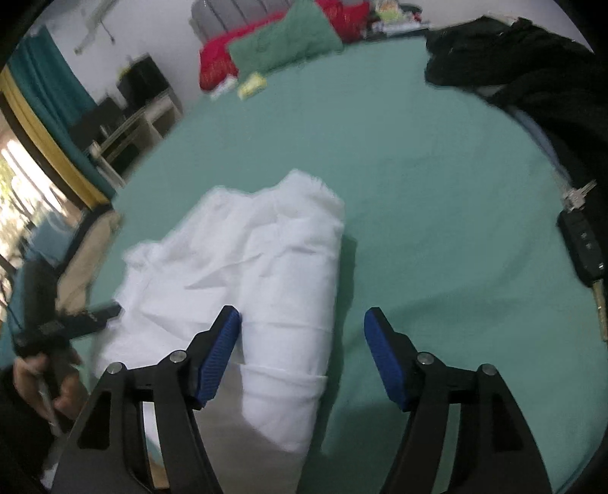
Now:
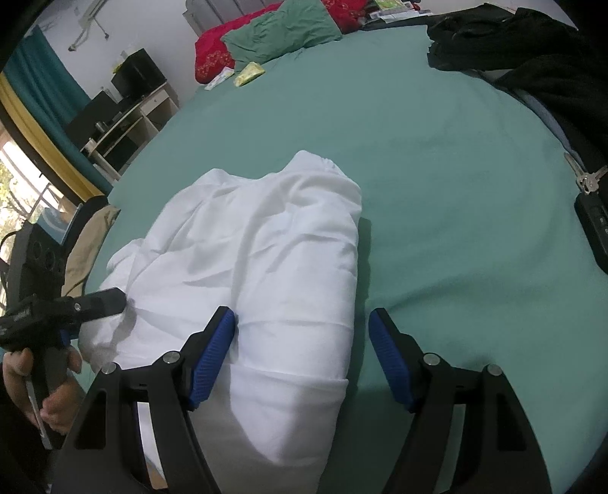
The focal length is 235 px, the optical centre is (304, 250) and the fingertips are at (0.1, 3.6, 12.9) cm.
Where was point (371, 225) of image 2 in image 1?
[357, 242]
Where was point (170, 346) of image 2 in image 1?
[175, 345]
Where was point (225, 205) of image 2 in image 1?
[223, 218]
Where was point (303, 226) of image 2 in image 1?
[291, 238]
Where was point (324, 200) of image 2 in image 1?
[310, 215]
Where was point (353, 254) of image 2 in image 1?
[334, 265]
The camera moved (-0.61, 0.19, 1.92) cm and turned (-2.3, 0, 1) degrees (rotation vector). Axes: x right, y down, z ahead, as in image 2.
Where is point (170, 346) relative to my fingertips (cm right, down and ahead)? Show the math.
Same point in image 1: (175, 345)
Lens distortion: too large to triangulate
Estimated depth ≈ 11.9 cm
Right of the camera ≈ -8.3 cm
Down from the camera ≈ 5.9 cm
From the fingertips = (right, down, depth) - fingertips = (-8.3, 5.9, 11.9) - (0.1, 3.6, 12.9) = (-8.4, 2.3, -1.0) cm
If I closed now, would that point be between the fingertips? no
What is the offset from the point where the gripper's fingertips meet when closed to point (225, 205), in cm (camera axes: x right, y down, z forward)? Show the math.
Same point in image 1: (223, 218)
Lens distortion: small
Without the rotation = (223, 218) rotated by (2.3, 0, -1) degrees = (222, 210)
Disparity in y = 210 - 205 = 5 px, too small to triangulate
Estimated depth ≈ 15.6 cm
Right of the camera ≈ -5.5 cm
Down from the camera ≈ -3.2 cm
From the fingertips = (right, down, depth) - fingertips = (-5.5, -3.2, 15.6) - (0.1, 3.6, 12.9) = (-5.6, -6.8, 2.7) cm
If I closed now, would that point be between the fingertips? no
